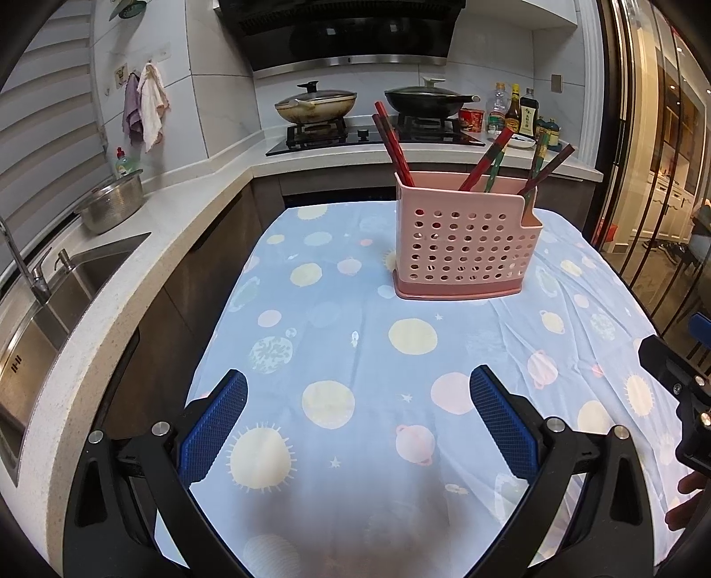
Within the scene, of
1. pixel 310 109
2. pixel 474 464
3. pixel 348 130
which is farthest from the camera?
pixel 348 130

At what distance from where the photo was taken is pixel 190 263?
471 mm

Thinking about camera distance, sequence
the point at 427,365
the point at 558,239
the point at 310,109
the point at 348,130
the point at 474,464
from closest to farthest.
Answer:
1. the point at 474,464
2. the point at 427,365
3. the point at 558,239
4. the point at 310,109
5. the point at 348,130

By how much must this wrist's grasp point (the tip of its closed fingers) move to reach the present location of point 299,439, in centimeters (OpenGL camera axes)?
(-5.0, -9.9, -8.3)

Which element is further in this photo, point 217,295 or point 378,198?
point 378,198

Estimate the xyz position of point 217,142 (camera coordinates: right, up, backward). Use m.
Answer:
(-0.475, 0.503, -0.754)

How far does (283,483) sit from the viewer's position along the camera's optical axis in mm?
181

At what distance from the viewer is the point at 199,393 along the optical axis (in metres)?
0.247

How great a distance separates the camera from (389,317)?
0.319m

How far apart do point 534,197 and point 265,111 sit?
1289mm

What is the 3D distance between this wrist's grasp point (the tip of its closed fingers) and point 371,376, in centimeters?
14.1

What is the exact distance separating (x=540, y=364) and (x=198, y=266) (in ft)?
1.994

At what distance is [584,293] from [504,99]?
116.3 centimetres

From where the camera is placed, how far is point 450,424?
0.703ft

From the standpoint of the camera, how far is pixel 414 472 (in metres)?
0.185

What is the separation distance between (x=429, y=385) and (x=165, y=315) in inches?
16.91

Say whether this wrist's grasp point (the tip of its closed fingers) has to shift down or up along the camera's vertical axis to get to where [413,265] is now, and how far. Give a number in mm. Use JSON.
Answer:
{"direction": "up", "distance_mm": 62}

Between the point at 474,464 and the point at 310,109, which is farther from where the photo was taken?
the point at 310,109

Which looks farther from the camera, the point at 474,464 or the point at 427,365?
the point at 427,365

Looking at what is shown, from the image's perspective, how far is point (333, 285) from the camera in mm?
368

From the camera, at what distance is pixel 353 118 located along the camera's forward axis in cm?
112.2

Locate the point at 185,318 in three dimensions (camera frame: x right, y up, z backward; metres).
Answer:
(-0.329, -0.057, -0.450)

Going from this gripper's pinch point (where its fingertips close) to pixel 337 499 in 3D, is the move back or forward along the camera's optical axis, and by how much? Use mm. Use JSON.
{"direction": "forward", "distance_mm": 42}

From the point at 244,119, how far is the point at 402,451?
125.5cm

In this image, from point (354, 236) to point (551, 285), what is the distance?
1.088ft

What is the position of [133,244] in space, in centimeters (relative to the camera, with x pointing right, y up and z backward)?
(-46.3, 9.1, -42.3)

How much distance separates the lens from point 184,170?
71.0 centimetres
